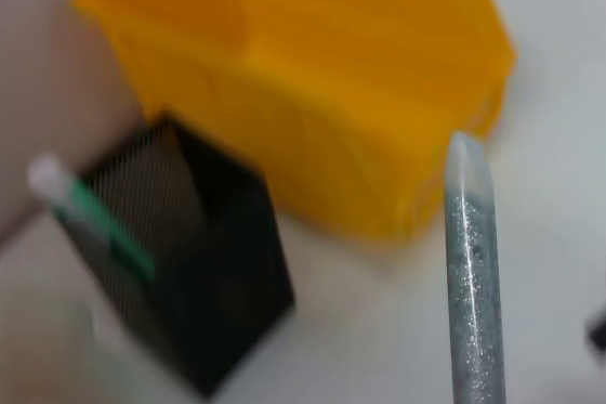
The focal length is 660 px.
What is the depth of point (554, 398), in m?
0.324
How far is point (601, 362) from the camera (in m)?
0.332
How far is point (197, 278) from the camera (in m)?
0.291
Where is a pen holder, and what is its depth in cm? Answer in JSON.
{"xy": [198, 271], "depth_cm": 28.9}
